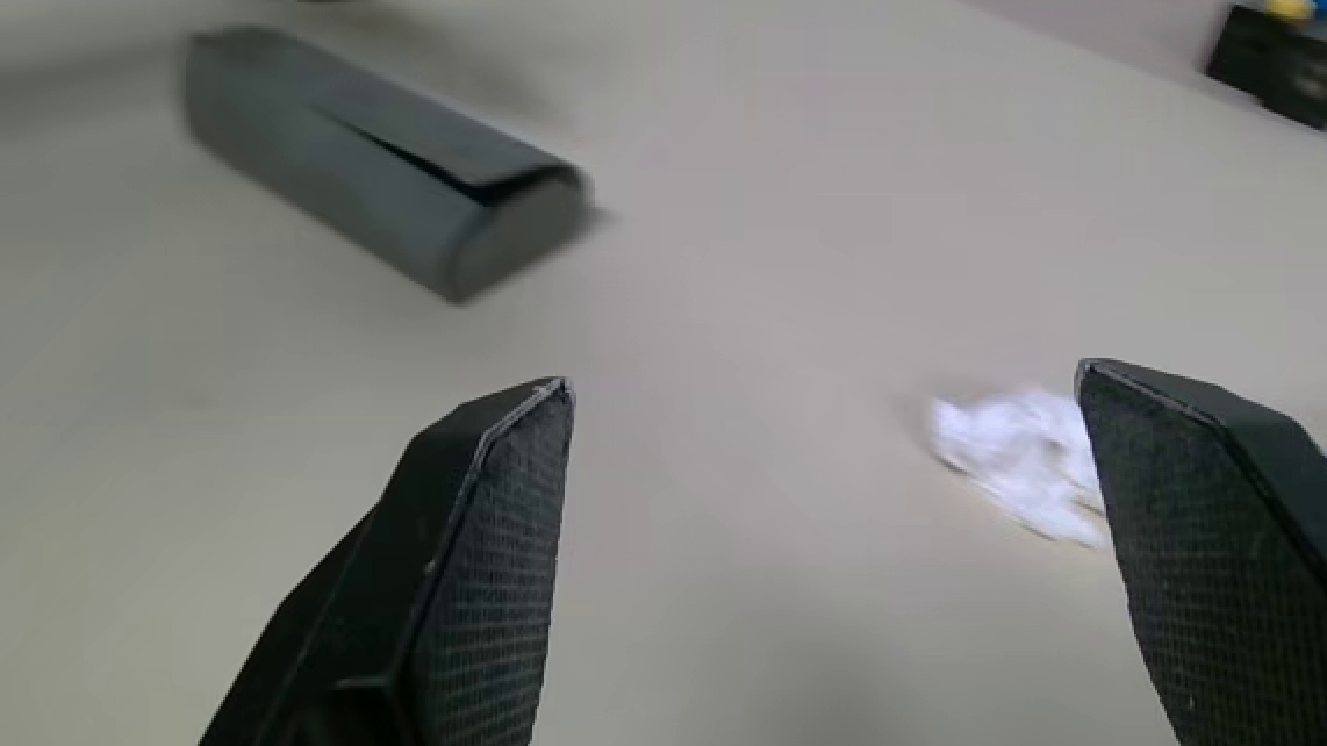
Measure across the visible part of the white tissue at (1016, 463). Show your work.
Actual size ≈ 3.4 cm
Edges: (1009, 395), (1023, 525)
Apparent size = sqrt((1023 - 1009)^2 + (525 - 395)^2) = 131 px
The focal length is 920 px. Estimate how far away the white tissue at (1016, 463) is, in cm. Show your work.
Distance = focal length * actual size / apparent size = 920 * 3.4 / 131 = 23.9 cm
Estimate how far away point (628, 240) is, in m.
0.32
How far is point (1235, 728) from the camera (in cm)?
7.0
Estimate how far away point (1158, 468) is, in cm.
8.3
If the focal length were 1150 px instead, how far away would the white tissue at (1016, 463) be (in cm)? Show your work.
Distance = focal length * actual size / apparent size = 1150 * 3.4 / 131 = 29.8 cm
